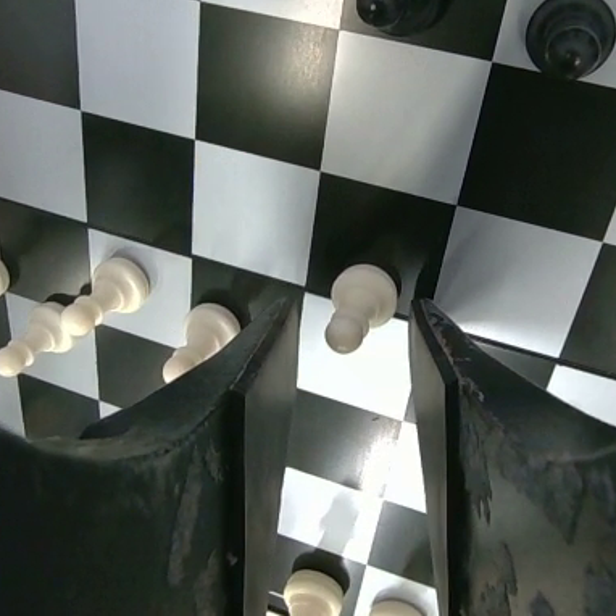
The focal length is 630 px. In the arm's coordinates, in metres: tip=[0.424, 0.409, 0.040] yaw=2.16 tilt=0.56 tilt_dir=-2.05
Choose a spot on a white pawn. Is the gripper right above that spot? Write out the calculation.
White pawn: at (358, 299)
Going straight down, the gripper lands at: (348, 318)
Error right in the picture ≈ 0.004 m
Error up in the picture ≈ 0.007 m
Picture right, in the arm's axes = (cos(yaw), sin(yaw)) = (cos(2.16), sin(2.16)) = (-0.556, 0.831)
Picture up, in the arm's axes = (-sin(yaw), cos(yaw)) = (-0.831, -0.556)
Move = error right * picture right + error up * picture up = 0.004 * (-0.556, 0.831) + 0.007 * (-0.831, -0.556) = (-0.008, -0.001) m
Target = tip + move = (0.424, 0.409) + (-0.008, -0.001) = (0.416, 0.408) m
Length of the move = sqrt((-0.008)^2 + (-0.001)^2) = 0.008 m
Lined up (within 0.02 m)? 0.008 < 0.02, so yes
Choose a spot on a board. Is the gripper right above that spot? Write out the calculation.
Board: at (253, 213)
Going straight down, the gripper lands at: (348, 318)
Error right in the picture ≈ -0.026 m
Error up in the picture ≈ 0.022 m
Picture right, in the arm's axes = (cos(yaw), sin(yaw)) = (cos(2.16), sin(2.16)) = (-0.556, 0.831)
Picture up, in the arm's axes = (-sin(yaw), cos(yaw)) = (-0.831, -0.556)
Move = error right * picture right + error up * picture up = -0.026 * (-0.556, 0.831) + 0.022 * (-0.831, -0.556) = (-0.004, -0.034) m
Target = tip + move = (0.424, 0.409) + (-0.004, -0.034) = (0.420, 0.375) m
Length of the move = sqrt((-0.004)^2 + (-0.034)^2) = 0.034 m
Lined up (within 0.02 m)? 0.034 >= 0.02, so no
